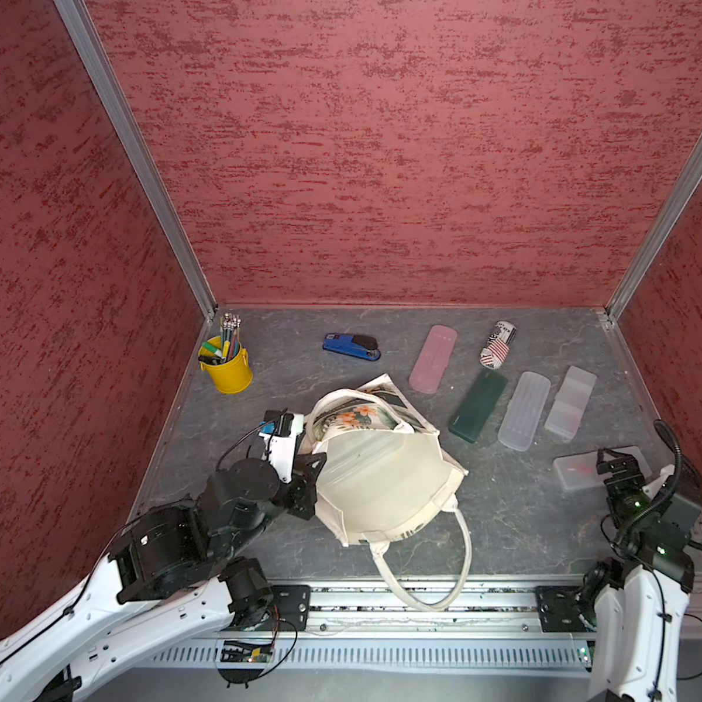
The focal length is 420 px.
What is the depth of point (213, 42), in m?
0.76
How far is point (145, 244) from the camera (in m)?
0.96
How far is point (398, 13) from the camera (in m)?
0.71
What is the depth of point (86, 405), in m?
0.77
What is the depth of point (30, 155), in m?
0.65
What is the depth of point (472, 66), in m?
0.78
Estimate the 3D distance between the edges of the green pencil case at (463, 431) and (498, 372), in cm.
18.4
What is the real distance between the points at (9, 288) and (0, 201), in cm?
12.2
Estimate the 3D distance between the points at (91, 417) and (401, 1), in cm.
91.1
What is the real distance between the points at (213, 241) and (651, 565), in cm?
112.4
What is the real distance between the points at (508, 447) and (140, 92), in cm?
105.3
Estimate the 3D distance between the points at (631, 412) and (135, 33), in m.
1.29
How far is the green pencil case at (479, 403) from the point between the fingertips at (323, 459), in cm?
48.9
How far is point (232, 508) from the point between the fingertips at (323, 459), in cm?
22.7
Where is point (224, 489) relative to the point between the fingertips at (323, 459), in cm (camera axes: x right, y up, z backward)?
-6.6, 2.8, 22.5
